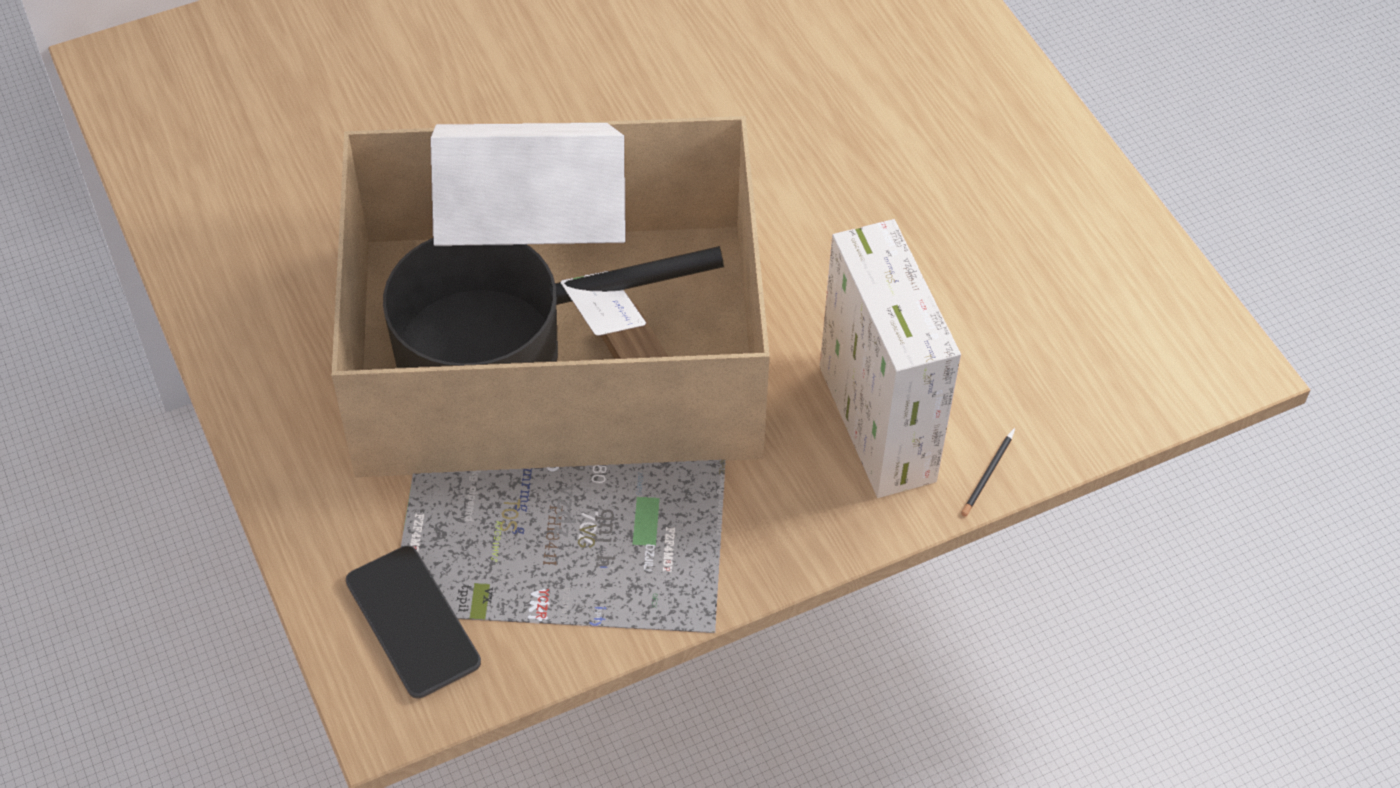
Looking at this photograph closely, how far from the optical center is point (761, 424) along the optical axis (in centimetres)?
199.0

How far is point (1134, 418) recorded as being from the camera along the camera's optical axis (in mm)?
2072

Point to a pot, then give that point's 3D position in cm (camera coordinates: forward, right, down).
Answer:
[497, 301], at (214.1, -21.0, -9.6)

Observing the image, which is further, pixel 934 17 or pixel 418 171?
pixel 934 17

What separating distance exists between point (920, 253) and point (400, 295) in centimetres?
54.9

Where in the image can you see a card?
[605,309]

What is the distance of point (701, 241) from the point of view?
219.6cm

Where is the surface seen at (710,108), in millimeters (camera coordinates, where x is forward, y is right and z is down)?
(2312, 12, -319)

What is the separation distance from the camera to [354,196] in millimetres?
2082

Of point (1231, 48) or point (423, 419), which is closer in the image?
point (423, 419)

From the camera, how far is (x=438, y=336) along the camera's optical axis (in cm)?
211.4

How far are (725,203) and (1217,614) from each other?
3.345 feet

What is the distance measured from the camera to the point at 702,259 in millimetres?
2026

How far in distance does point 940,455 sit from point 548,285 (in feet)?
1.393

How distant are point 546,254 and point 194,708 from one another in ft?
2.908

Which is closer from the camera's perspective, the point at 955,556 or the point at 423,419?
the point at 423,419

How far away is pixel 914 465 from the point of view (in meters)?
1.985

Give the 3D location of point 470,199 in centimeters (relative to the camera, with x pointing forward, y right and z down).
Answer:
(184.0, -20.4, -17.3)

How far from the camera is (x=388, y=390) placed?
190.8cm
